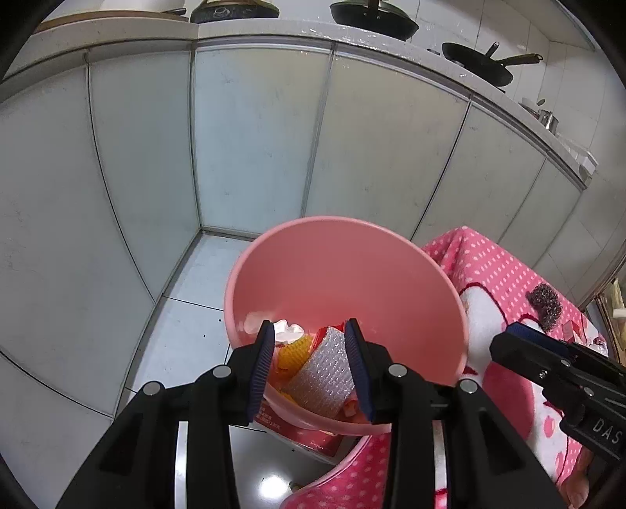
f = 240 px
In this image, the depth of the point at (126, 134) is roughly 0.325 m.
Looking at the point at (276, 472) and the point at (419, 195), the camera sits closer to the point at (276, 472).
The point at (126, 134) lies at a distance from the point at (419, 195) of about 0.804 m.
